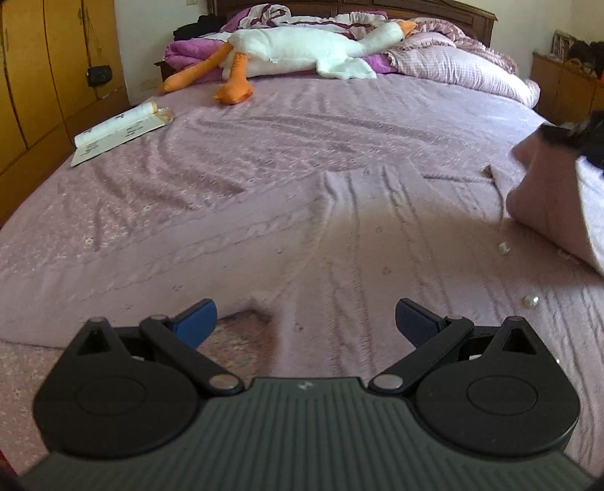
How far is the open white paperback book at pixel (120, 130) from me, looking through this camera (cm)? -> Around 58.5 cm.
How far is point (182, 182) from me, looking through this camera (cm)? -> Around 35.7 cm.
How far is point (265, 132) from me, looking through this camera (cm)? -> Around 48.9 cm.
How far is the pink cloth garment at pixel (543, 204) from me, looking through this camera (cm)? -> Around 22.6 cm.
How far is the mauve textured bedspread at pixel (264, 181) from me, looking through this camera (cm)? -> Around 35.1 cm.
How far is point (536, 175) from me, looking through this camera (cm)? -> Around 22.3 cm.
